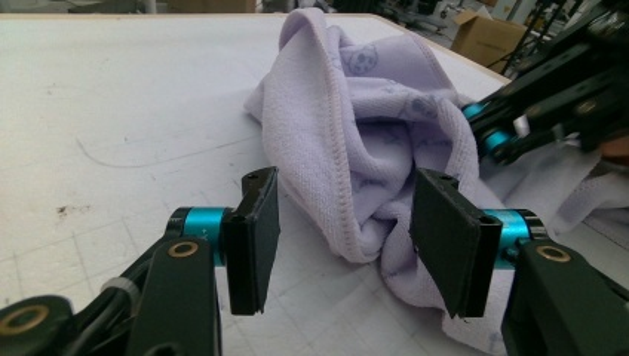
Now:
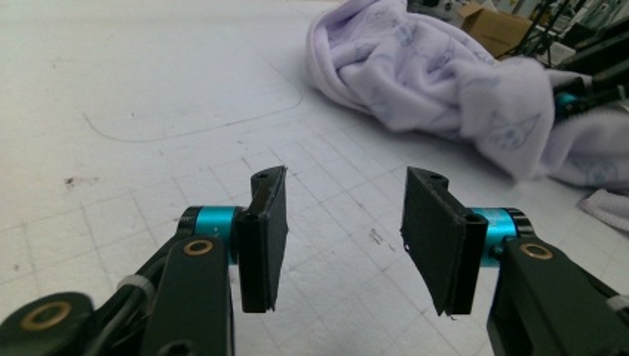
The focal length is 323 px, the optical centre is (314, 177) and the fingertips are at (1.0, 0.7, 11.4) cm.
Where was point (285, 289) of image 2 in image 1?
[276, 315]
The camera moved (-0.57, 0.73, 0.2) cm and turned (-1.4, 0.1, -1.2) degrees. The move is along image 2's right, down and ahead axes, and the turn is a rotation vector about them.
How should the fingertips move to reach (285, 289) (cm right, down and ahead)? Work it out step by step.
In image 1: (276, 315)
Lens distortion: small
Without the rotation = (276, 315) rotated by (1.4, -0.1, 1.2) degrees = (273, 305)
Parallax in y = 305 - 289 = 16 px
Pixels from centre = 305 - 177 = 128 px
Depth = (focal length * move down - pixels from centre * move ahead) / parallax = (323 * 0.73 - 128 * 0.2) / 16 = (235.79 - 25.6) / 16 = 210.19 / 16 = 13.1 cm
Right of the camera = (x - centre x) * depth / focal length = (285 - 314) * 13.1 / 323 = -1.2 cm
Down from the camera = (y - centre y) * depth / focal length = (289 - 177) * 13.1 / 323 = 4.5 cm
From the fingertips = (right, down, depth) - fingertips = (-1.2, 4.5, 13.1) - (1.0, 0.7, 11.4) = (-2.2, 3.8, 1.7) cm
Is that point where the fingertips would close? no
